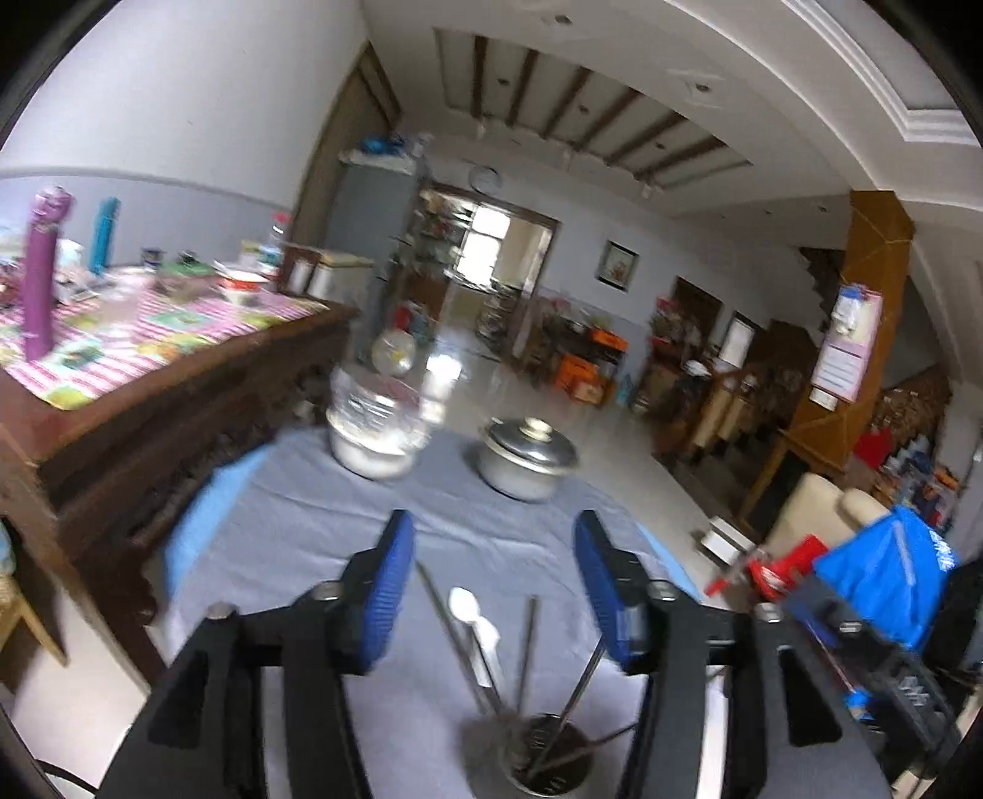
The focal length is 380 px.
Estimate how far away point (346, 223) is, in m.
2.582
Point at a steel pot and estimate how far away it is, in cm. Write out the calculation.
Location: (523, 459)
Edges: (485, 429), (559, 484)
Apparent span = √((559 − 485)² + (484 − 429)²) = 92 px
Physical span ≈ 18.4 cm
Distance from the camera = focal length × physical span ÷ apparent span = 380 × 18.4 ÷ 92 = 76.0 cm
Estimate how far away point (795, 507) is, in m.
1.458
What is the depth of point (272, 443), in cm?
61.2
